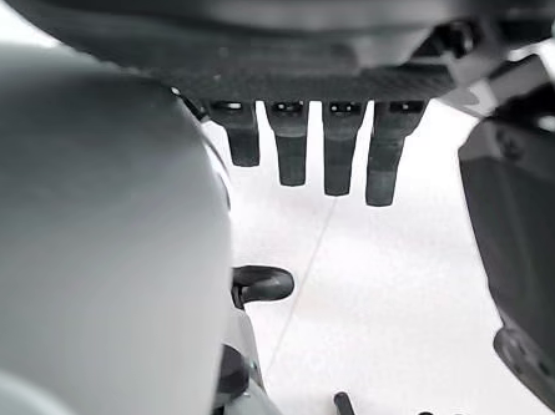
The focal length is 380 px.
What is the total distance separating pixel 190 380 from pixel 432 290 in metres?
0.622

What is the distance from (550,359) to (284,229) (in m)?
0.541

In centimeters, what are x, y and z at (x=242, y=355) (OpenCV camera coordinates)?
(-3.1, 13.5, 34.5)

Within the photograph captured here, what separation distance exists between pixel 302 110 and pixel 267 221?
1.641 feet

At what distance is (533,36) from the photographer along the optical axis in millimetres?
58

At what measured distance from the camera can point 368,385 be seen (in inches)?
27.73

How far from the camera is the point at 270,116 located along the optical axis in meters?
0.113

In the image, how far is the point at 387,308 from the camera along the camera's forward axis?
666mm

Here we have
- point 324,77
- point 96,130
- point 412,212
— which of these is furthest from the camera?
point 412,212

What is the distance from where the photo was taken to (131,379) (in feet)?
0.396

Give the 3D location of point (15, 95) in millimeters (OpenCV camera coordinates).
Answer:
(-88, -38, 137)

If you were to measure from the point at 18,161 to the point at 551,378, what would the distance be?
0.423 ft

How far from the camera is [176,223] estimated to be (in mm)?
147

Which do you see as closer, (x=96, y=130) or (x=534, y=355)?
(x=534, y=355)

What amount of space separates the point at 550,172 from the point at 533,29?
40mm

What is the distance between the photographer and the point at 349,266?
2.098 ft

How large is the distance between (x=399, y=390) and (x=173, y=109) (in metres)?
0.737

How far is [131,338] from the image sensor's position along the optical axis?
0.123 m

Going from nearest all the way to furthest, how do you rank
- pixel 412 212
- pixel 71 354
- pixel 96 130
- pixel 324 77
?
pixel 324 77 → pixel 71 354 → pixel 96 130 → pixel 412 212

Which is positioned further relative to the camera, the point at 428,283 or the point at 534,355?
the point at 428,283

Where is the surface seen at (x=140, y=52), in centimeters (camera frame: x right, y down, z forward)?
(-2.1, -2.4, 6.2)

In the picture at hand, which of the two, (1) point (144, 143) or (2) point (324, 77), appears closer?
(2) point (324, 77)

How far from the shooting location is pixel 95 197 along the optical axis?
0.130 meters
